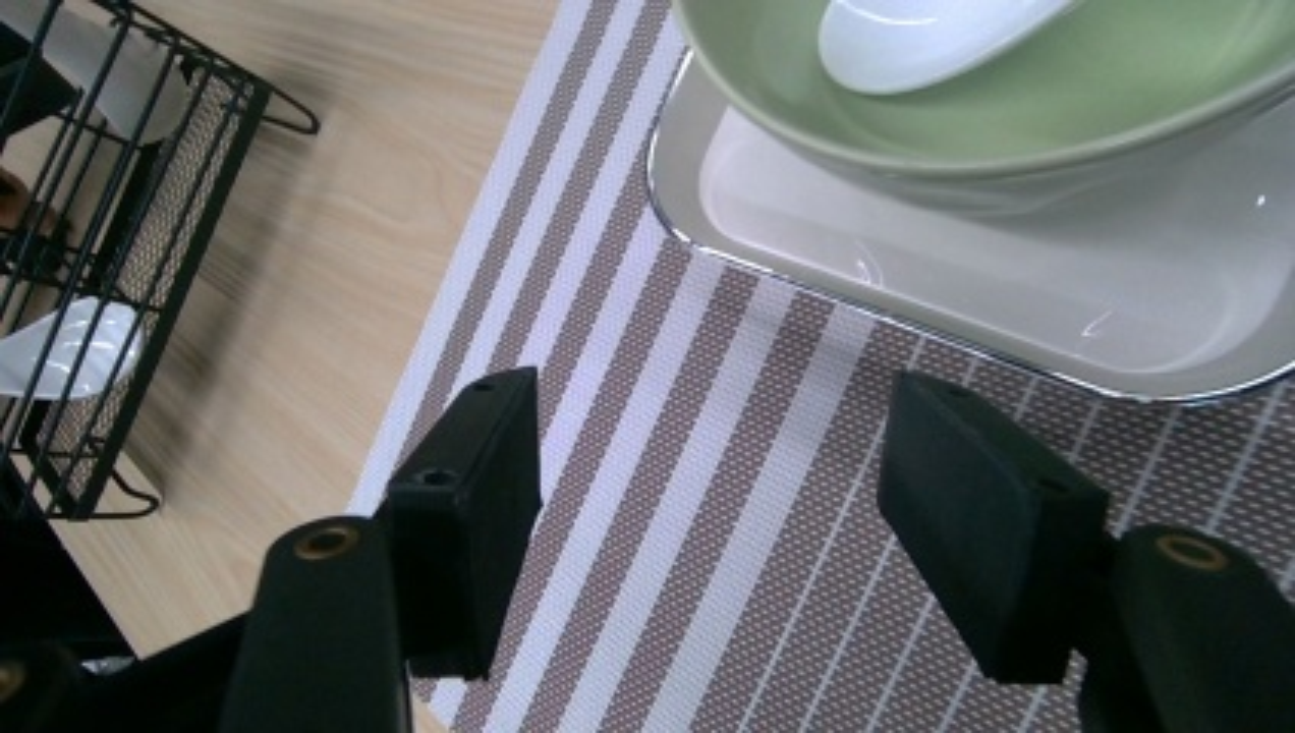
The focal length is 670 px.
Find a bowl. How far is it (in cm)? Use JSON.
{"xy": [1143, 74], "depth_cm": 13.6}
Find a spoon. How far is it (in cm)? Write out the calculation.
Location: (93, 377)
Endpoints: (70, 306), (70, 395)
Apparent size = 395 - 306 = 89 px
Actual size ≈ 3.7 cm
Distance = focal length * actual size / apparent size = 670 * 3.7 / 89 = 27.9 cm
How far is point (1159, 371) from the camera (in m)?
0.135
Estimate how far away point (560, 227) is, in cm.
22.2
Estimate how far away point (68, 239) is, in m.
0.408
